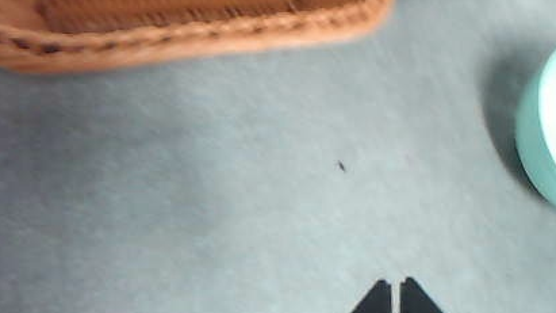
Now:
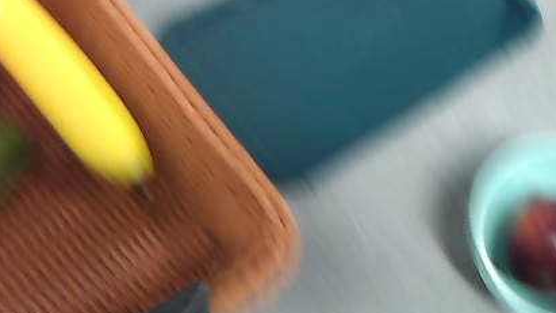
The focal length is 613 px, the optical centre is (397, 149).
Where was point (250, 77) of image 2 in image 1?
out of view
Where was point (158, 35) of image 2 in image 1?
out of view
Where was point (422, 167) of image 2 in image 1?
[488, 29]
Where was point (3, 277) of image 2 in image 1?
out of view
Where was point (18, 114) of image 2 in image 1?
out of view
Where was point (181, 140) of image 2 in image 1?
out of view
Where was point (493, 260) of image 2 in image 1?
[527, 130]
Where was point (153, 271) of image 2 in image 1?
out of view
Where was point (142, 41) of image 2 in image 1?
out of view
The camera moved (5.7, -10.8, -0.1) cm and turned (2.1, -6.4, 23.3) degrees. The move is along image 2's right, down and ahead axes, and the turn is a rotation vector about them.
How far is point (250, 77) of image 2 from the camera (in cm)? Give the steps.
In image 1: out of view, so can't triangulate
Depth by eye ≈ 42.4 cm
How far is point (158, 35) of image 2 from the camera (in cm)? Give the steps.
In image 1: out of view, so can't triangulate
Depth by eye ≈ 42.9 cm
